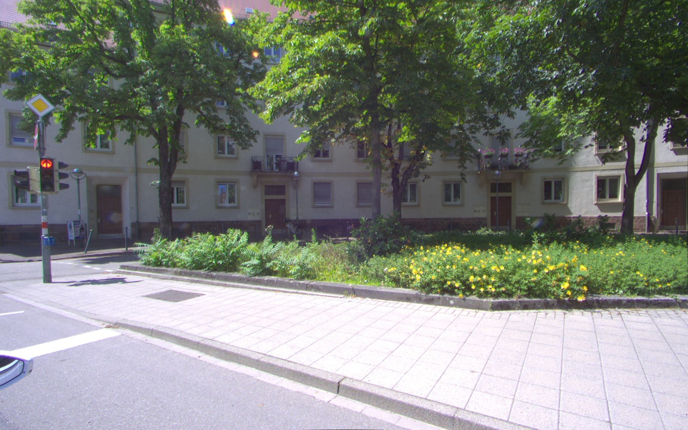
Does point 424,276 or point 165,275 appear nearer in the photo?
point 424,276

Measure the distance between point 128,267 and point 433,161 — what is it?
64.1 ft

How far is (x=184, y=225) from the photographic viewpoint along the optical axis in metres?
21.6

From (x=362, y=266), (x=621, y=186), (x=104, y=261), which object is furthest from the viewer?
(x=621, y=186)

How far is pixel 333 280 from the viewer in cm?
675

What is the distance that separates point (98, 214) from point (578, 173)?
96.0 ft

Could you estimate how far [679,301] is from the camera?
15.1ft

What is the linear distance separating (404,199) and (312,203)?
6.53 meters

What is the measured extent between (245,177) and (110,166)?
740 centimetres

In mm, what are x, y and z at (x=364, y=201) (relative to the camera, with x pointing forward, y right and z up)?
(24465, 1387, 1361)

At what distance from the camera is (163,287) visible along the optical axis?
7719mm

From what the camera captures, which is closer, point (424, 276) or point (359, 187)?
point (424, 276)

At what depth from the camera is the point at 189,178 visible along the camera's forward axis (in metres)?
21.7

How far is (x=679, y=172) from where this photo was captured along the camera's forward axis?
20.5 metres

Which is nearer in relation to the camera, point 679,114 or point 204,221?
point 679,114

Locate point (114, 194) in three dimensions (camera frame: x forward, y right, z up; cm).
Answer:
(2066, -1352, 152)

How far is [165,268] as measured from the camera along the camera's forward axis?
9.11 meters

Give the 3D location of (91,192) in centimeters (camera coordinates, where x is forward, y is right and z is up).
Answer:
(1973, -1416, 157)

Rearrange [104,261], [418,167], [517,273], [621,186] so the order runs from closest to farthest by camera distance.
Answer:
[517,273] < [104,261] < [418,167] < [621,186]

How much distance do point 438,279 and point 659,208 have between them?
77.3 feet

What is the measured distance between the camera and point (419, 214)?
24349 mm

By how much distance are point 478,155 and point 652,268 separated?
764 inches

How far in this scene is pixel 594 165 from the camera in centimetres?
2211
